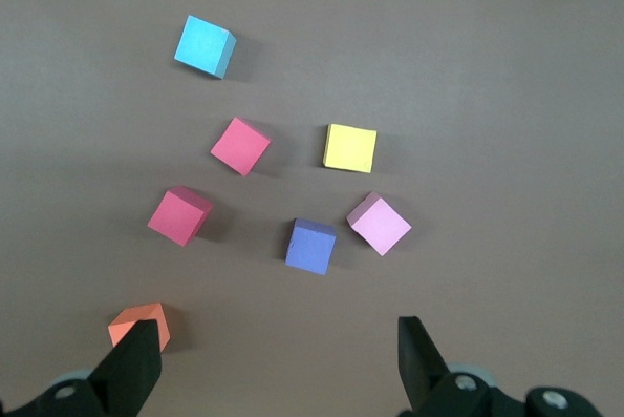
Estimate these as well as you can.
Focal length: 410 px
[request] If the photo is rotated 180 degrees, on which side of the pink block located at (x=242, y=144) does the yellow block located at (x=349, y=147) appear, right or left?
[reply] left
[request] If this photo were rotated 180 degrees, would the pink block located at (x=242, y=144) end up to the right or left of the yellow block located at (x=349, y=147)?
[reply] right
